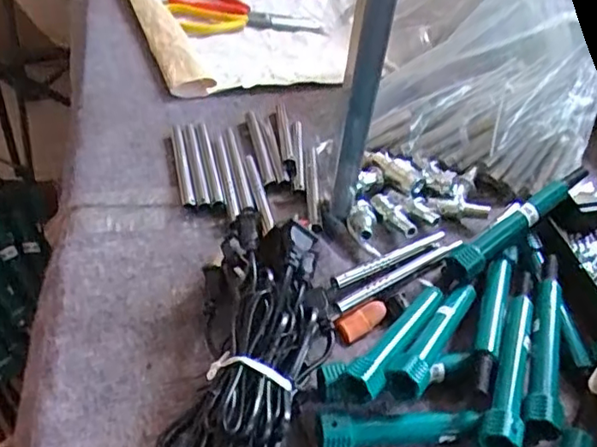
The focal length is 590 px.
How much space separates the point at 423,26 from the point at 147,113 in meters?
0.31

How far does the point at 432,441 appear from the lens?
1.126 feet

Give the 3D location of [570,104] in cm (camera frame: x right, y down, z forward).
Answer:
(24.9, -10.9, 54.7)

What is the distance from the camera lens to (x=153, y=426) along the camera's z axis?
35.1cm

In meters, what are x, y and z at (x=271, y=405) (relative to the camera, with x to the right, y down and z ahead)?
(-0.015, 0.102, 0.330)

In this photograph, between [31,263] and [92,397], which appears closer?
[92,397]

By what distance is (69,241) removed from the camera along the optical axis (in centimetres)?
44.0

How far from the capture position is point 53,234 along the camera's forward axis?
0.45 meters

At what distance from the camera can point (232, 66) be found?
63.6 cm

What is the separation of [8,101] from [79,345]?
121.0 cm

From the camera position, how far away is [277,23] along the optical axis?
2.397 ft

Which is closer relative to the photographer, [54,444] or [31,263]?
[54,444]

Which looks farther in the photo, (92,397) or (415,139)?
(415,139)

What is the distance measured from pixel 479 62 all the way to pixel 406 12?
107 mm

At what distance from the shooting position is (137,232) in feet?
1.43

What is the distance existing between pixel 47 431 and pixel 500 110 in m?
0.44

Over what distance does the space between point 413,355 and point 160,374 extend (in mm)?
161

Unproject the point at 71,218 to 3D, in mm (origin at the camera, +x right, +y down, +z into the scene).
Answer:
(-175, -4, 454)

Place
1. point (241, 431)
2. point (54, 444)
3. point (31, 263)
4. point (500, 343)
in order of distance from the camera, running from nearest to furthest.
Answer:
point (241, 431) → point (54, 444) → point (500, 343) → point (31, 263)

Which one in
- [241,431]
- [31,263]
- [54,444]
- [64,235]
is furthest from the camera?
[31,263]

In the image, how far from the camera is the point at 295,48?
0.71 metres

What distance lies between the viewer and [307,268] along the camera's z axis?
0.40 metres

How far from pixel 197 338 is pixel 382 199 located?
19.9cm
